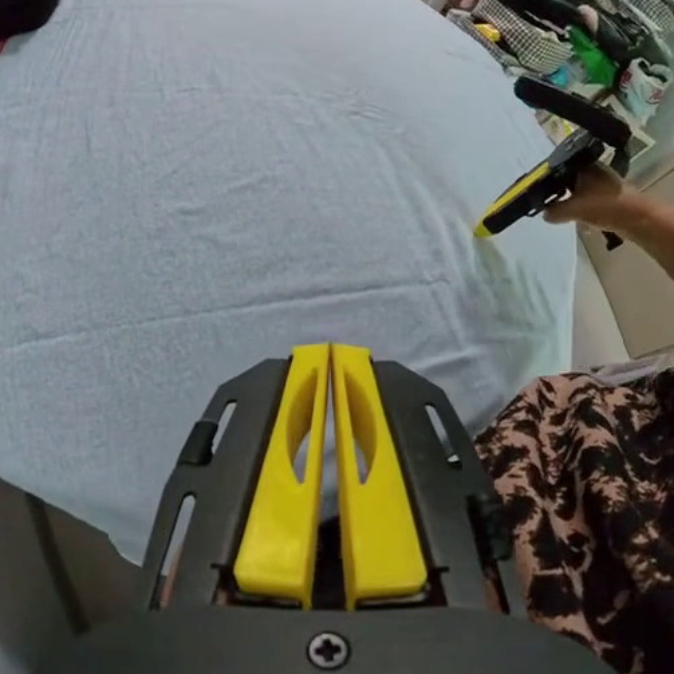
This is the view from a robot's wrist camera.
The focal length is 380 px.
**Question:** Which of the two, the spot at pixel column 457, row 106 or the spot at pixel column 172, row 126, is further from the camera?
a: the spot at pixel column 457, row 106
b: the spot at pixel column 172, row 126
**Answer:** a

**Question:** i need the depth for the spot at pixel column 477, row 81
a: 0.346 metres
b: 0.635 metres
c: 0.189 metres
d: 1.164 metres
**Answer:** b

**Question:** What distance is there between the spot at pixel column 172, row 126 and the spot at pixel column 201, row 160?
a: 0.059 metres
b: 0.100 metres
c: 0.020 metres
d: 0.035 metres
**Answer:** a

